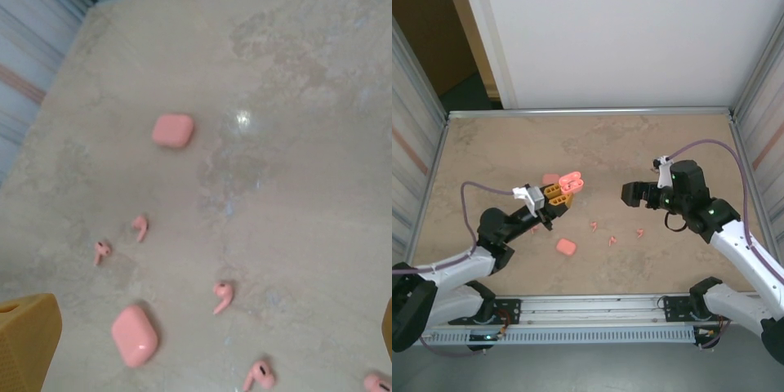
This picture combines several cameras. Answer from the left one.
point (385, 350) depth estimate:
23.4 centimeters
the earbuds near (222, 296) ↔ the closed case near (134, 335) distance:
10.7 centimeters
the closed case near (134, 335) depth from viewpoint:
34.3 centimeters
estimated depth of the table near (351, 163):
29.8 centimeters
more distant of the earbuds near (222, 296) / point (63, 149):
point (63, 149)
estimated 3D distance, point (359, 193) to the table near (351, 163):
3.2 centimeters
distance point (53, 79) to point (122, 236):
54.4 centimeters
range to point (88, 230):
47.6 centimeters
